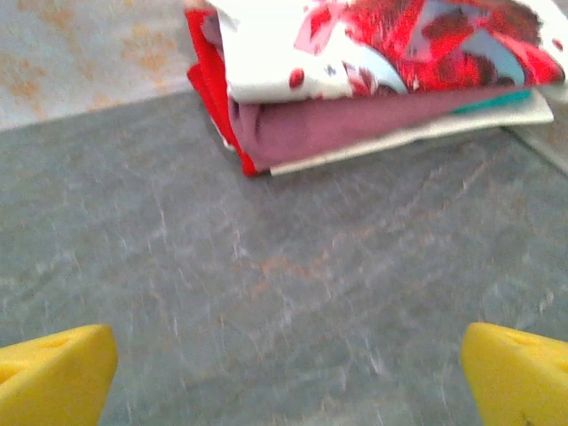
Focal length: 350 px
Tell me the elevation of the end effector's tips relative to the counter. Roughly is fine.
The tips are 80 millimeters up.
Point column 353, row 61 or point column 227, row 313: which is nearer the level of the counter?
Point column 227, row 313 is lower.
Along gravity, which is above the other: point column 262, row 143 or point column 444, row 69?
It's point column 444, row 69.
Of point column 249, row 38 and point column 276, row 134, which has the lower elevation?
Point column 276, row 134 is lower.
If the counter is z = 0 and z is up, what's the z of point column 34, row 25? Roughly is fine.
It's 78 millimeters up.
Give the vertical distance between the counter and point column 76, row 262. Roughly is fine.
Its height is 0 millimeters.
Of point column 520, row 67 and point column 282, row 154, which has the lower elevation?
Point column 282, row 154 is lower.
